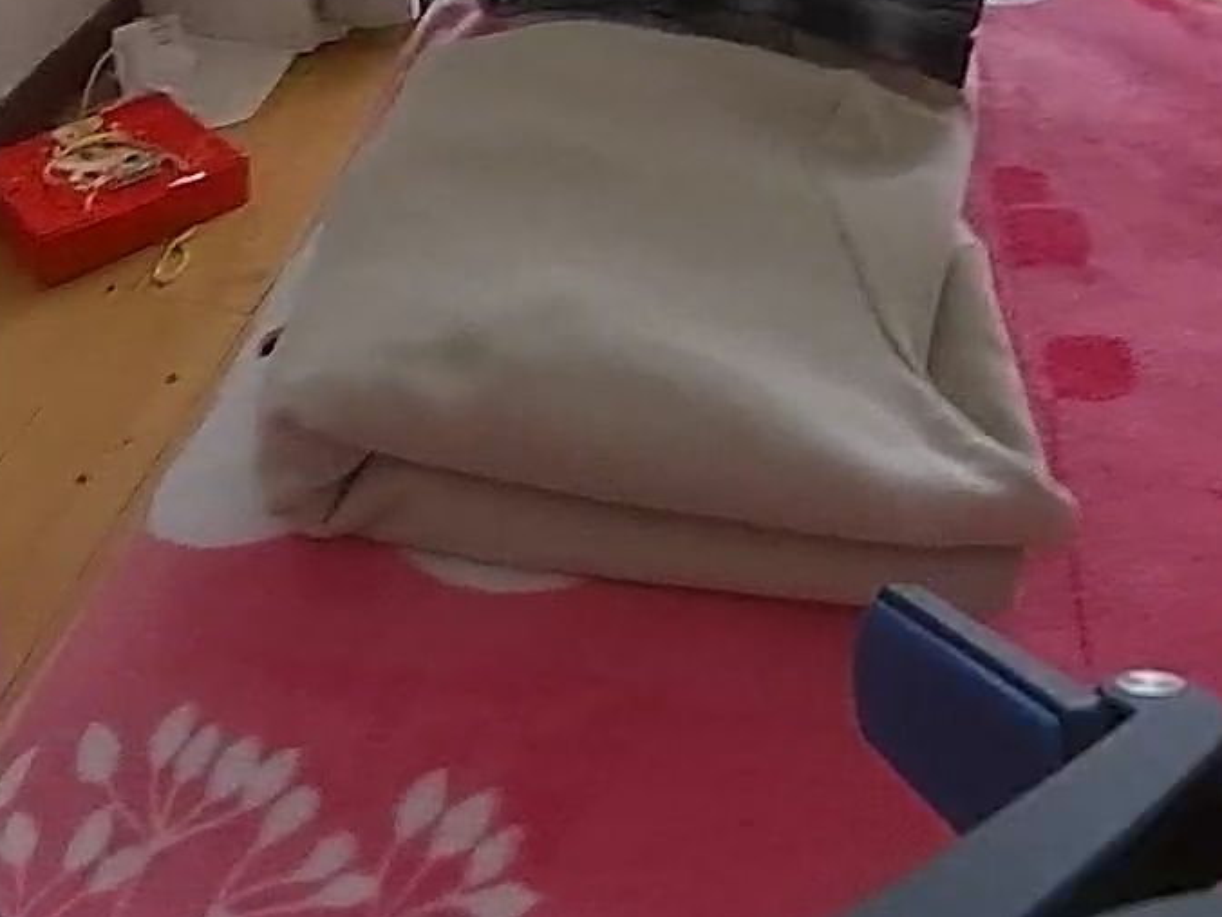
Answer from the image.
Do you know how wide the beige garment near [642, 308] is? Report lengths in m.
0.244 metres

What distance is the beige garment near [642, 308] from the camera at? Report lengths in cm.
41.8 centimetres

